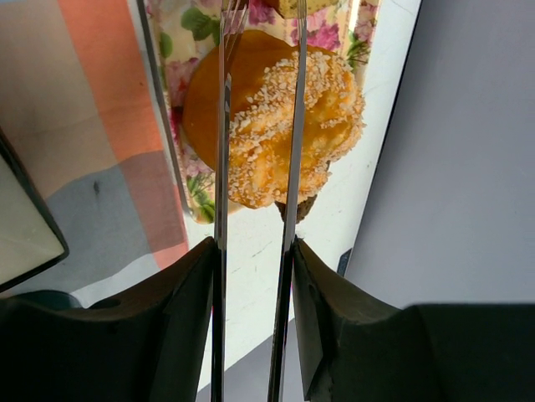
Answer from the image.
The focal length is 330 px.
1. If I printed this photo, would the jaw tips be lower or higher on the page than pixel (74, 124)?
The jaw tips are lower in the photo.
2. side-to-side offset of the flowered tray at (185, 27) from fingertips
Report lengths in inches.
Approximately 1.9 inches to the left.
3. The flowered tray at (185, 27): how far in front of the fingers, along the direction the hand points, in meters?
The flowered tray at (185, 27) is 0.142 meters ahead.
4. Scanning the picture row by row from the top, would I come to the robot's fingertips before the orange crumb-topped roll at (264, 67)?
No.
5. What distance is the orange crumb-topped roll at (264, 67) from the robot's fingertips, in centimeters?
roughly 10.9 centimeters
